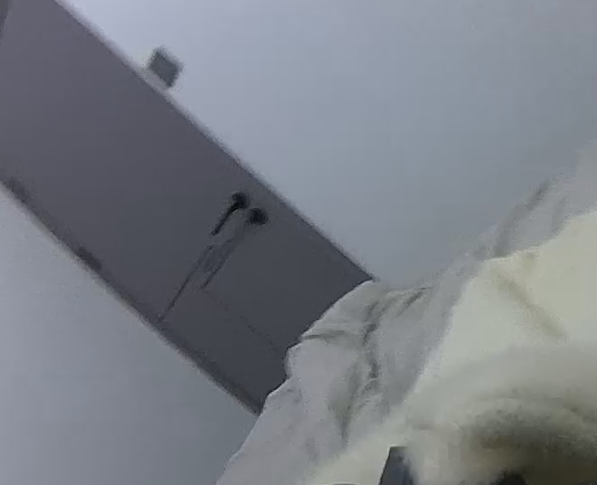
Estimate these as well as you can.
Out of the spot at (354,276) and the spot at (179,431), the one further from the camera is the spot at (179,431).
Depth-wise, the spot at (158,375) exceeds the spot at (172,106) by 65 centimetres.
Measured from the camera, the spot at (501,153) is 142 centimetres away.
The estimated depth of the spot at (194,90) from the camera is 176 centimetres.
